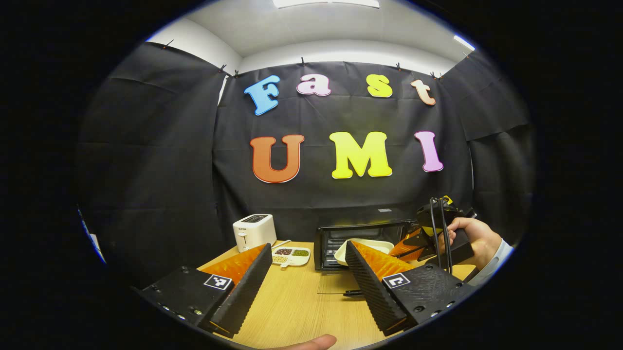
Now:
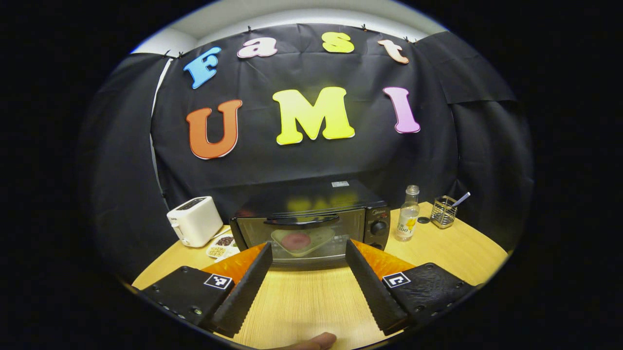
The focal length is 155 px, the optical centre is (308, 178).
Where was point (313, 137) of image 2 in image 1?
[361, 174]
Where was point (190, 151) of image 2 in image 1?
[252, 173]
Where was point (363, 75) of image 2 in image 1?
[400, 120]
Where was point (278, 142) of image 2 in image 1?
[333, 176]
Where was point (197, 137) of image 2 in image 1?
[261, 162]
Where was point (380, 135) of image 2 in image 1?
[411, 174]
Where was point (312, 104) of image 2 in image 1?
[361, 146]
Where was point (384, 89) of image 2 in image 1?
[415, 134]
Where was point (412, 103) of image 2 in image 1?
[437, 144]
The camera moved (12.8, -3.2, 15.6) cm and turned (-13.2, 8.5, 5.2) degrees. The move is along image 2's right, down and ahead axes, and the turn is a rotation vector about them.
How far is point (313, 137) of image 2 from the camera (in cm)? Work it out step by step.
Same point in image 1: (361, 174)
Lens distortion: too large to triangulate
Estimated depth ≈ 63.7 cm
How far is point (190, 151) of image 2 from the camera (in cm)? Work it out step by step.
Same point in image 1: (252, 173)
Lens distortion: too large to triangulate
Estimated depth ≈ 57.3 cm
